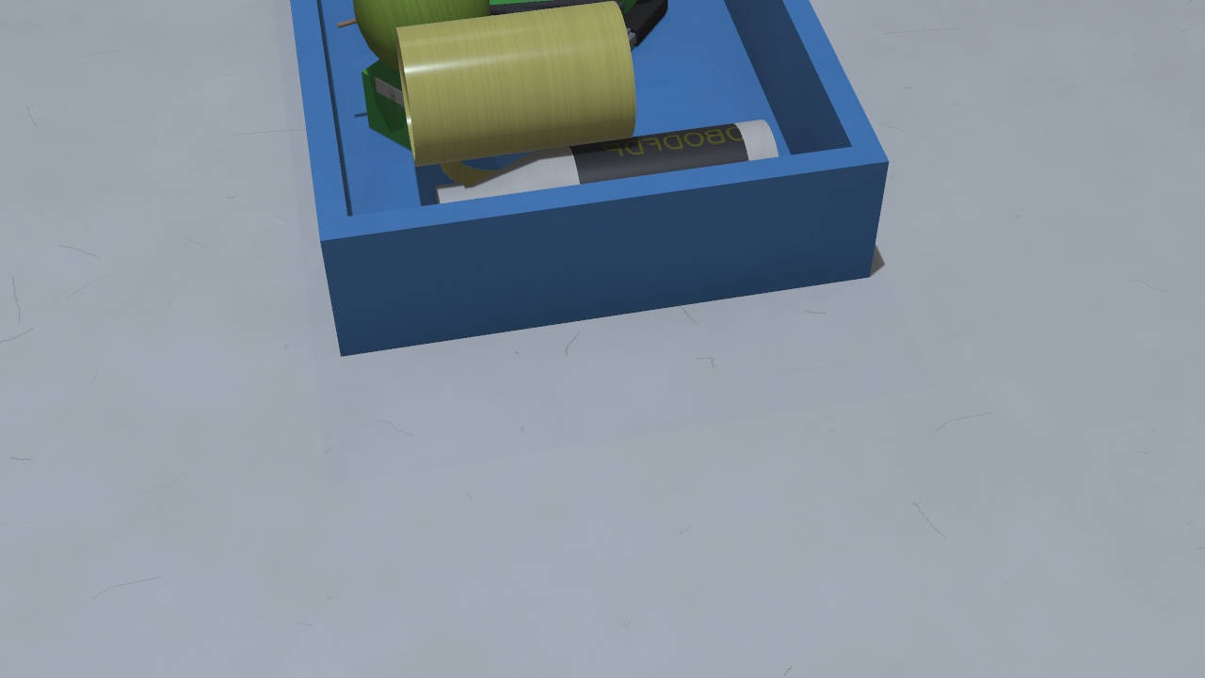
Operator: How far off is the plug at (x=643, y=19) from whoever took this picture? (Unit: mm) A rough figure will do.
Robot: 915 mm
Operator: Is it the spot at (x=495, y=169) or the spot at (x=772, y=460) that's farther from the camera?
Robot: The spot at (x=495, y=169)
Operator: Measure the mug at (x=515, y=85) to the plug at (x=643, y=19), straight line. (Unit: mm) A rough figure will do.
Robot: 194 mm
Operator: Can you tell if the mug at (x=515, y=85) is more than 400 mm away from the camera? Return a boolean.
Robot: True
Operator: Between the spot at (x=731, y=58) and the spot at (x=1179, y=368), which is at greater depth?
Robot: The spot at (x=731, y=58)
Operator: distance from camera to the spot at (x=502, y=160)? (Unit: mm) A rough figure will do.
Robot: 851 mm
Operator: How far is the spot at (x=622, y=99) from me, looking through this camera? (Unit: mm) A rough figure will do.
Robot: 755 mm
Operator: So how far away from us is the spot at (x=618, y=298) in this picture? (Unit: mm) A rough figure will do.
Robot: 769 mm
